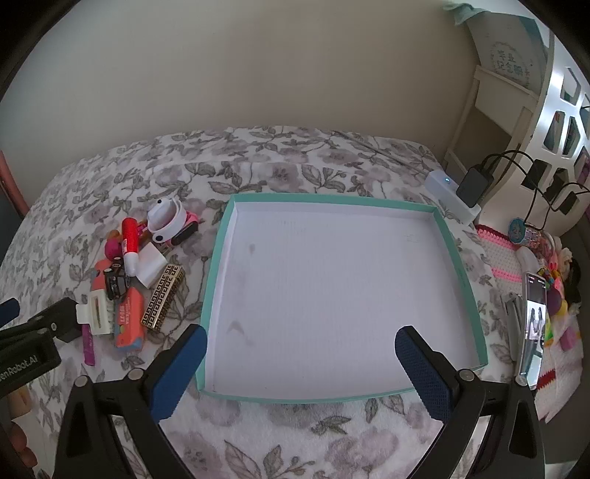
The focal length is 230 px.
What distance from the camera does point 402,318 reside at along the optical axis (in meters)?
0.22

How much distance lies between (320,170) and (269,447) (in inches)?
14.60

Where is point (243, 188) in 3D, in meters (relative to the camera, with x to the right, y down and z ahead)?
(-0.084, -0.107, 0.324)

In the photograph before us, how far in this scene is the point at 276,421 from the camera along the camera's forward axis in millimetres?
166

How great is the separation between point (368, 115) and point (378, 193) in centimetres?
27.4

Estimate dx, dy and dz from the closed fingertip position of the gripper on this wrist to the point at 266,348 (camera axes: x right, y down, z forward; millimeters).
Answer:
(-32, 48, 73)

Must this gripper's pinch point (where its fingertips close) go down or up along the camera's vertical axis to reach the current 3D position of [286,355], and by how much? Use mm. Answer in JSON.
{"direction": "down", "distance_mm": 53}

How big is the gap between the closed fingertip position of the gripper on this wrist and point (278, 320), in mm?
95

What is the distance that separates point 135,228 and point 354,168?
351mm

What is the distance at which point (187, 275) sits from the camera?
24.4 cm

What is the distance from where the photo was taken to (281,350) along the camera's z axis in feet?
0.66

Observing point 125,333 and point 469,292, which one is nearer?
point 125,333

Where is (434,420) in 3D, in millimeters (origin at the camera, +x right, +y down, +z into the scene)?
(141, 167, 159)

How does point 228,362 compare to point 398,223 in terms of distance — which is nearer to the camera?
point 228,362

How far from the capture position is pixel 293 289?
23.8 cm

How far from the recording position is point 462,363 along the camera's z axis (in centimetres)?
18.9

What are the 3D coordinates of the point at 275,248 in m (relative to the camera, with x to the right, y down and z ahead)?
(-0.027, -0.013, 0.265)

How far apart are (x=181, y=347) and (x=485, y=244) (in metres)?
0.45

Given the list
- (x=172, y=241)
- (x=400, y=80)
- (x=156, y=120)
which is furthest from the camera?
(x=156, y=120)

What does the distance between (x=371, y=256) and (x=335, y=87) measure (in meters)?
0.41

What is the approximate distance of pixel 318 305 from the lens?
22.8 cm

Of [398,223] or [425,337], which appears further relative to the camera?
[398,223]

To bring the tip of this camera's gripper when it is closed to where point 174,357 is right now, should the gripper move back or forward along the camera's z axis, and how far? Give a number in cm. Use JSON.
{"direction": "back", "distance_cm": 5.7}

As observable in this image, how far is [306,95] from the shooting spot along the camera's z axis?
423 mm

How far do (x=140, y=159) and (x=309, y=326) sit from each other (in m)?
0.52

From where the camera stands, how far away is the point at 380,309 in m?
0.23

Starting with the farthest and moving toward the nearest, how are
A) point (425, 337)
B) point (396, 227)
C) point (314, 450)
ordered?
point (396, 227), point (425, 337), point (314, 450)
